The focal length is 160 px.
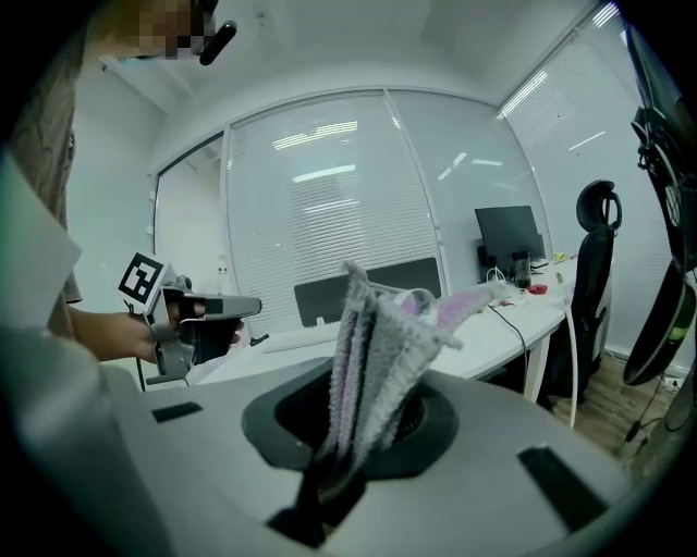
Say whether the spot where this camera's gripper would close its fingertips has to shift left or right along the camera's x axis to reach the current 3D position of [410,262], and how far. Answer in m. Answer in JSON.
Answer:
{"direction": "right", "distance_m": 0.329}

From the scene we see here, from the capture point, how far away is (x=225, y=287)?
6.988 ft

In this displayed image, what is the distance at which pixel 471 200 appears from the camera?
0.93 metres

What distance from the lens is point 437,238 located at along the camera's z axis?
91.9cm

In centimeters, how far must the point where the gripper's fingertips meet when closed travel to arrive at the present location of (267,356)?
66.7

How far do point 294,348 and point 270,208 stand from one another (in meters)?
0.81

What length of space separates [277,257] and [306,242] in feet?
0.65

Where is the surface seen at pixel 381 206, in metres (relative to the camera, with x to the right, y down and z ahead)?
(0.174, -0.416, 0.918)

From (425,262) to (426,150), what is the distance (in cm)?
79.3

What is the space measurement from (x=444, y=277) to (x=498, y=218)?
508mm

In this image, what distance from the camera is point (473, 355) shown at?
353 mm

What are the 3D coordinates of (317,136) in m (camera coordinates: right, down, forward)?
(-0.235, -0.949, 0.904)

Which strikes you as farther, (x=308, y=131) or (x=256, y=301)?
(x=308, y=131)

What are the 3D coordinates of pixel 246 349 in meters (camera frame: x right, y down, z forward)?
(-0.524, 0.364, 0.697)

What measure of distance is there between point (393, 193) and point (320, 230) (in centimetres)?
49.2

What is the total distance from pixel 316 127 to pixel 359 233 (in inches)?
33.25

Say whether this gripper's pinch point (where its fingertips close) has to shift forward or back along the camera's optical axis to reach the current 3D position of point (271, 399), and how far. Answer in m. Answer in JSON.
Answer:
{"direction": "back", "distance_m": 0.054}

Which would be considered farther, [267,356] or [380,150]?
[380,150]

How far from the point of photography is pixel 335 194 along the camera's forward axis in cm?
91.2

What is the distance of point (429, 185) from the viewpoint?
912 millimetres

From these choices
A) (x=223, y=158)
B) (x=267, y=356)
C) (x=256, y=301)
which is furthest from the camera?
(x=223, y=158)

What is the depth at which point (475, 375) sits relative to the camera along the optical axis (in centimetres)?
29.9

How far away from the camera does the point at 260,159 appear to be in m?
0.90

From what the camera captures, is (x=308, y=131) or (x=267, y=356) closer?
(x=267, y=356)

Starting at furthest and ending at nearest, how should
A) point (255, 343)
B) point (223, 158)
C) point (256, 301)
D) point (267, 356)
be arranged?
point (223, 158)
point (255, 343)
point (267, 356)
point (256, 301)

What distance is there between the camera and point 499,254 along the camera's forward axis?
76.8 centimetres

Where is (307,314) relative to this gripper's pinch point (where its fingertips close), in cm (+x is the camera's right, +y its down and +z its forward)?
(-24.0, 16.1, 77.8)
